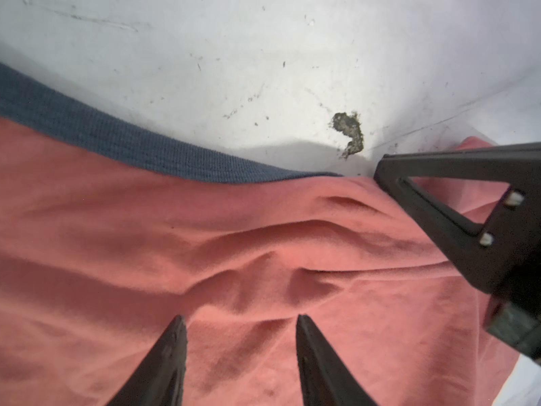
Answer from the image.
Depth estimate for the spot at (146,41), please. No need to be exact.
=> Approx. 4 inches
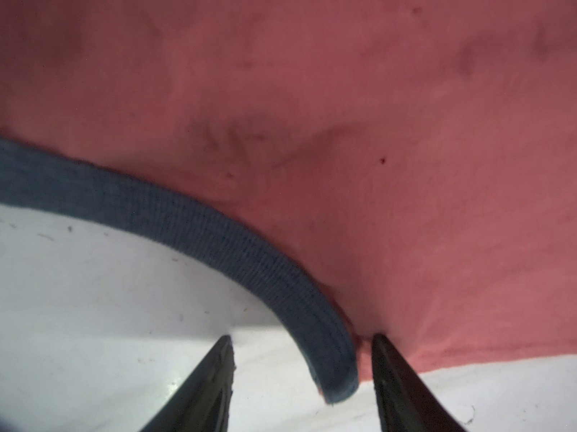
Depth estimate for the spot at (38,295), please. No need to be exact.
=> Approx. 4 inches
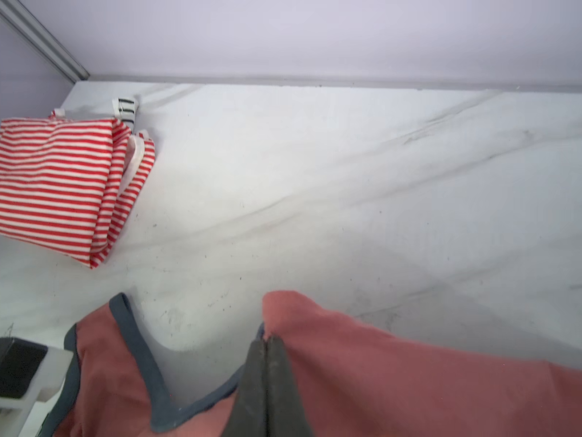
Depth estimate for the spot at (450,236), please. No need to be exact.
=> Approx. 10 inches
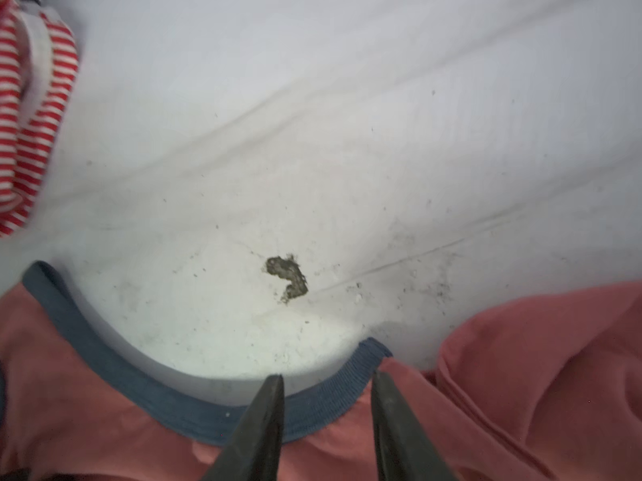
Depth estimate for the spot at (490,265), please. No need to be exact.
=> Approx. 6 inches
